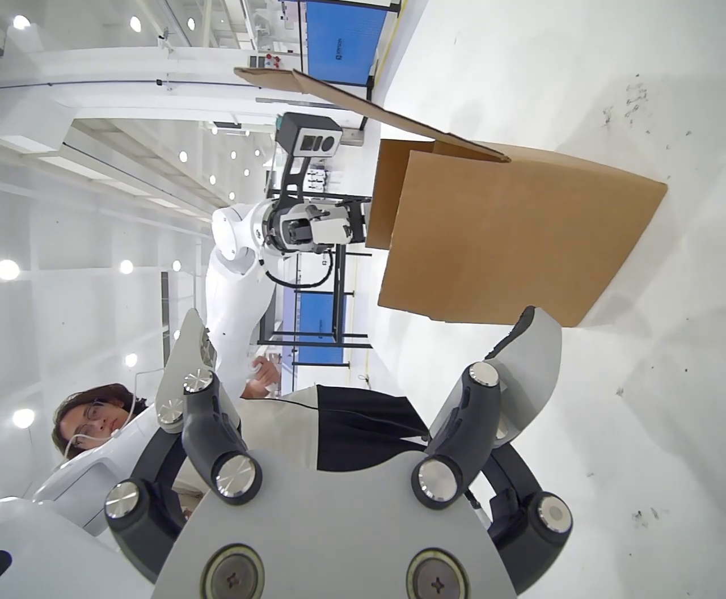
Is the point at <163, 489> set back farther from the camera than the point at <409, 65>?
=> No.
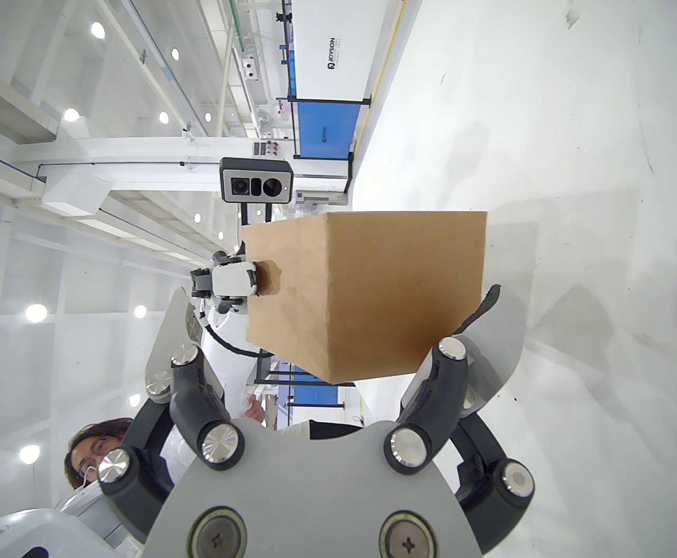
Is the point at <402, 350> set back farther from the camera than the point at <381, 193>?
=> No.
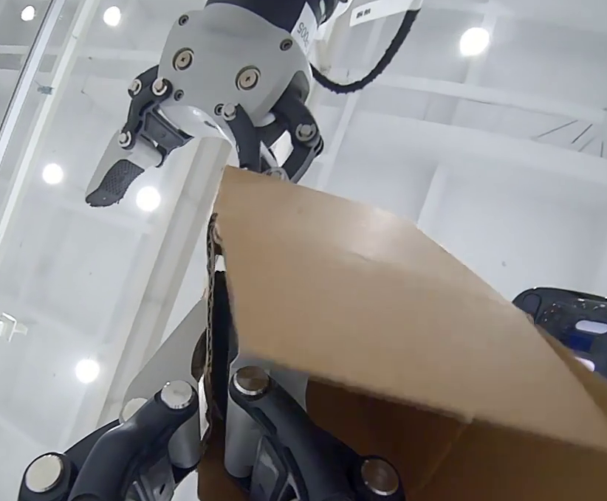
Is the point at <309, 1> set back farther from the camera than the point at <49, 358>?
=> No.
